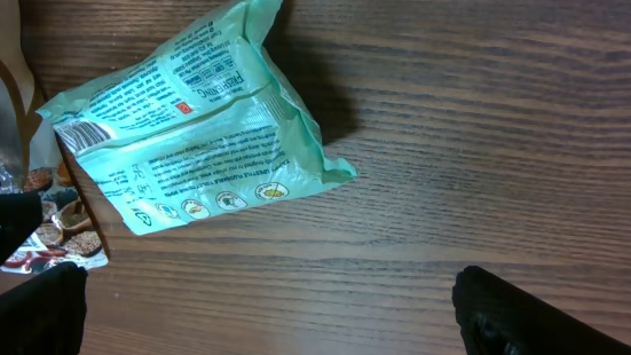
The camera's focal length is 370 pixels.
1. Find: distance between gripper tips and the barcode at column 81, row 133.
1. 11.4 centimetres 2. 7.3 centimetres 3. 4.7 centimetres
1. 11.4 centimetres
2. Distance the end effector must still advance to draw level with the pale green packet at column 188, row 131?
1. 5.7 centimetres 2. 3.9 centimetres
1. 5.7 centimetres
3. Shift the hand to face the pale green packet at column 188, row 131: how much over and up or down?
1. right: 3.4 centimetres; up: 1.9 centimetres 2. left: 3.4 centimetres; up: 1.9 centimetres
2. left: 3.4 centimetres; up: 1.9 centimetres
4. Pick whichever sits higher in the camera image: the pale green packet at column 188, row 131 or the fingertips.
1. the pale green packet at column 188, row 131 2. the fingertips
1. the pale green packet at column 188, row 131
